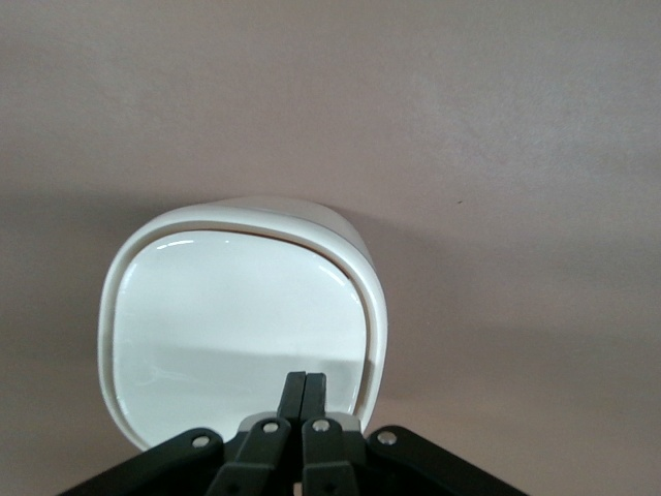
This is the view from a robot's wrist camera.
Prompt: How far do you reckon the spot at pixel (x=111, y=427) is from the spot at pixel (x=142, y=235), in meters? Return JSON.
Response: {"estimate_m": 0.247}

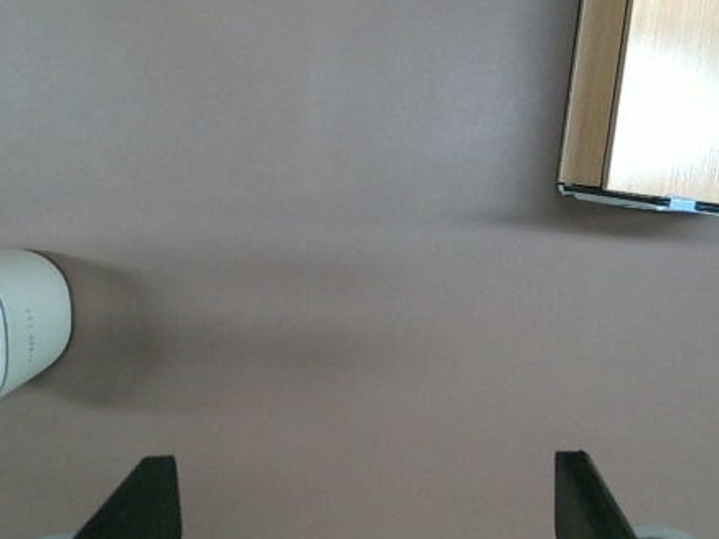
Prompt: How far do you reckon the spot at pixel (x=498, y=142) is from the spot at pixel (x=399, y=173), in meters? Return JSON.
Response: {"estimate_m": 0.100}

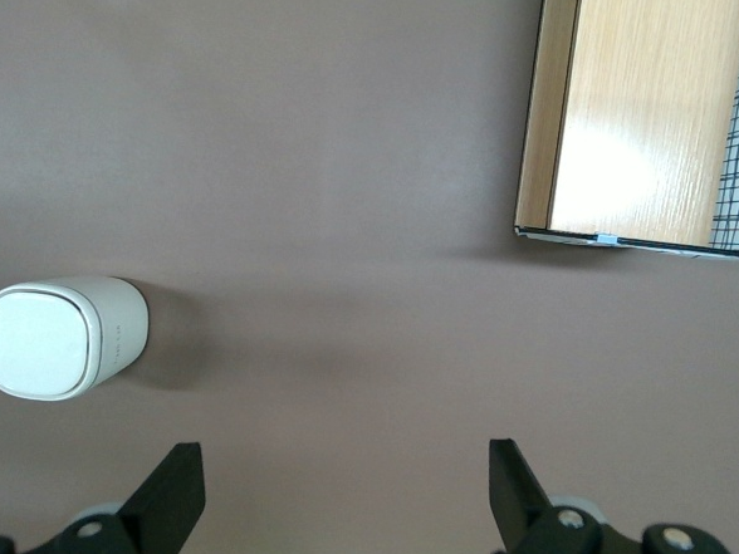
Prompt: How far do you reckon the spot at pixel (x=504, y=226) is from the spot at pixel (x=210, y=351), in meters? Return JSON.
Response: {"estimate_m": 0.424}

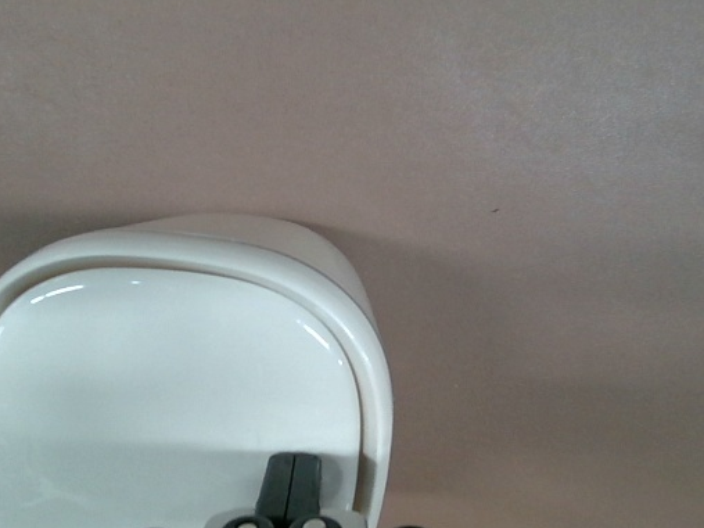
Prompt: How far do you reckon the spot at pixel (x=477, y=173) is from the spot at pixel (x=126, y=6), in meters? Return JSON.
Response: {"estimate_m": 0.177}

